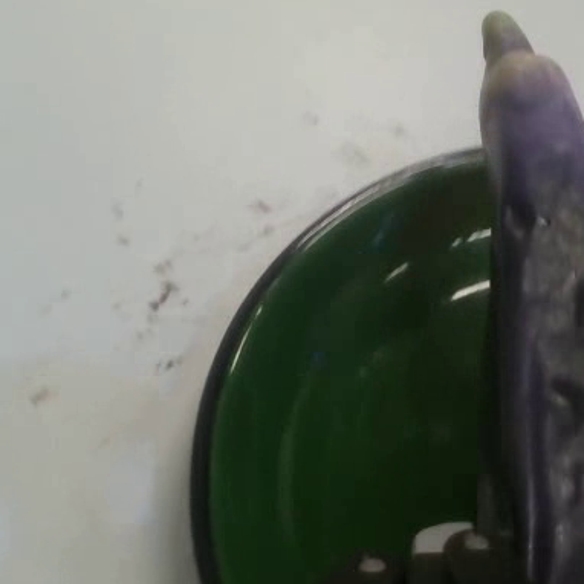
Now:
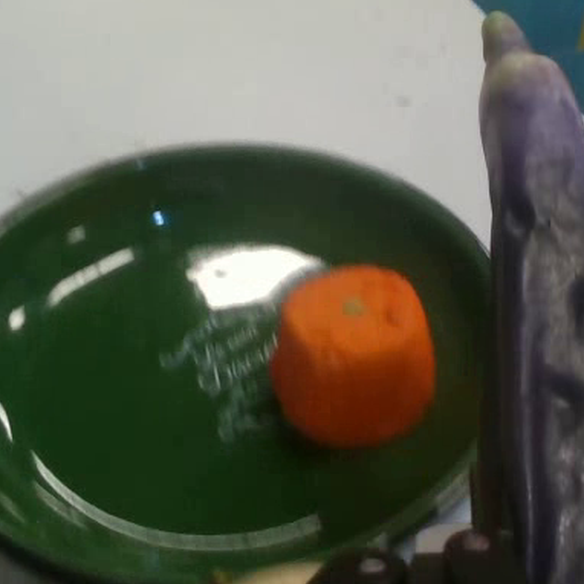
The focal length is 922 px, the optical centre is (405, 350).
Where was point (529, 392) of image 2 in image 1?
moved
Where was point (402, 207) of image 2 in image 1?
out of view
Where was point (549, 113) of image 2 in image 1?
moved
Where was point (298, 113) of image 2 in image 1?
out of view
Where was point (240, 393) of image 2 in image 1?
out of view
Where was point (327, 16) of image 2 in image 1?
out of view
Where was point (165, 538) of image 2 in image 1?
out of view
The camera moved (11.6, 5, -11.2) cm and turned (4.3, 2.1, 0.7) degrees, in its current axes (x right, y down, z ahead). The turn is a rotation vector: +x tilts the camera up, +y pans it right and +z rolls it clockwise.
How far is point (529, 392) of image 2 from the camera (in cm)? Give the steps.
Same point in image 1: it moved, so can't triangulate
Estimated depth ≈ 17.1 cm
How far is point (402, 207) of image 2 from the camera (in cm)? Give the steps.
Same point in image 1: out of view, so can't triangulate
Estimated depth ≈ 41.0 cm
